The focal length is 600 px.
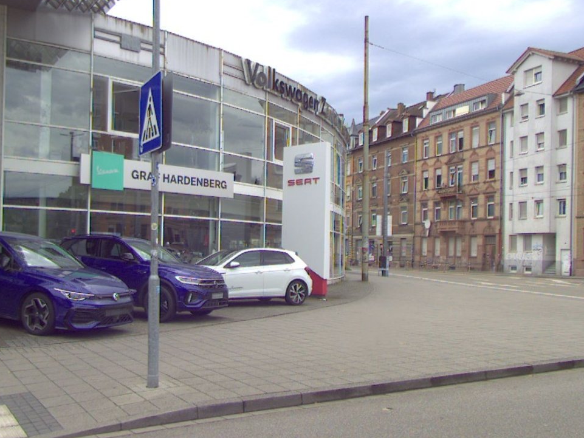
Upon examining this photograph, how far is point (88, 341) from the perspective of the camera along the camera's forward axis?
8153mm

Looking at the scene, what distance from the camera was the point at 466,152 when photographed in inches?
2450

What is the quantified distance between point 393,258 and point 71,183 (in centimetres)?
5903

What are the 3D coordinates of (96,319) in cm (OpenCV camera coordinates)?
(-301, 148, 884)

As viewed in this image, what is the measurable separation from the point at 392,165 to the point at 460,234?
14.0 m

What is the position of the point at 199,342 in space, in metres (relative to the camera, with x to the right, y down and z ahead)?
(-1.35, 1.72, 8.51)

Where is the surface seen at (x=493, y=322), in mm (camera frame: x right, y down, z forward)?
(4038, 2038, 12660)

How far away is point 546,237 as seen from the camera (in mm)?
54478

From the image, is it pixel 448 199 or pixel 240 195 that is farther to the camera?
pixel 448 199

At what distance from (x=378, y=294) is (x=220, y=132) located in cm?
728

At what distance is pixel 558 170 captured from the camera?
53.0 meters

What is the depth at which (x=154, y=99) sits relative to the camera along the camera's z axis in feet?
19.2

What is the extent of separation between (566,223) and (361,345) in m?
47.6

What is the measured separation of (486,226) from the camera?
59.5 metres

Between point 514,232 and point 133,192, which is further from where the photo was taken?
point 514,232

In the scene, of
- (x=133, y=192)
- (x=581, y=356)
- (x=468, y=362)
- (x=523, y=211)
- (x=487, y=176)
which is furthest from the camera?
(x=487, y=176)

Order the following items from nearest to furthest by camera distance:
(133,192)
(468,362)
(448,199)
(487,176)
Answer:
(468,362), (133,192), (487,176), (448,199)

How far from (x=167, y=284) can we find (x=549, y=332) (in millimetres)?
7044

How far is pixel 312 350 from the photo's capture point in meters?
8.38

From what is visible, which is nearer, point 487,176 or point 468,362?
point 468,362

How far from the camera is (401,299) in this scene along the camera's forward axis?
17.8 meters

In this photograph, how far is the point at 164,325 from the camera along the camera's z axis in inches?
394

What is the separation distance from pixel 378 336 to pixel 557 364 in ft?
8.36
